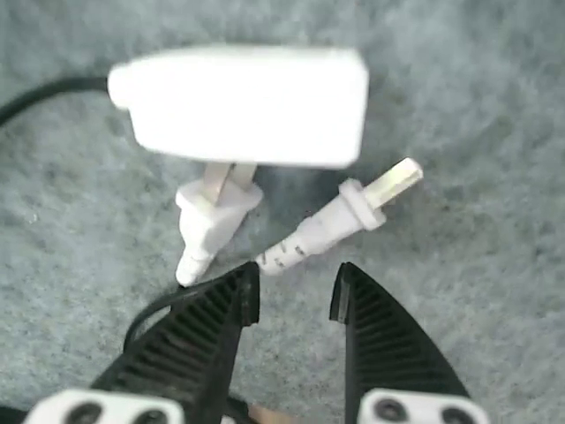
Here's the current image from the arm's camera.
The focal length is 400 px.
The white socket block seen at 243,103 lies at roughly 3.2 inches from the camera.
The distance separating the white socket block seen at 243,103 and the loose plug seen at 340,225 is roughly 2.1 inches.
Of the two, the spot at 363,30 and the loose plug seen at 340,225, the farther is the loose plug seen at 340,225.
